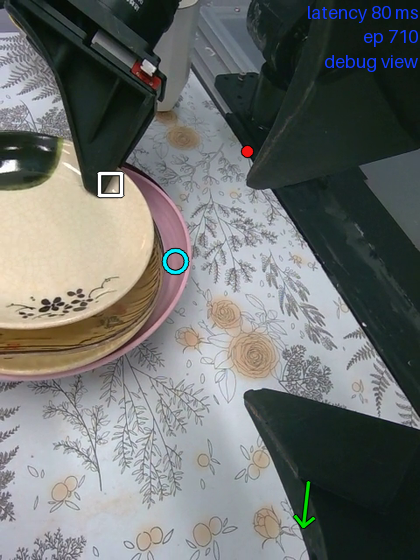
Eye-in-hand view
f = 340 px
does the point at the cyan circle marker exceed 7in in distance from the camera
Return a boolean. true
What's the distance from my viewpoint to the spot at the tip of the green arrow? I'd say 3.3in.
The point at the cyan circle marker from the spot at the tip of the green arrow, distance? I get 8.2in.
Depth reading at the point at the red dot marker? The camera is 15.9in from the point at the red dot marker.
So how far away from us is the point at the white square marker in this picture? Its depth is about 10.1in.
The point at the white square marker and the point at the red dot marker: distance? Roughly 8.0in in a straight line.
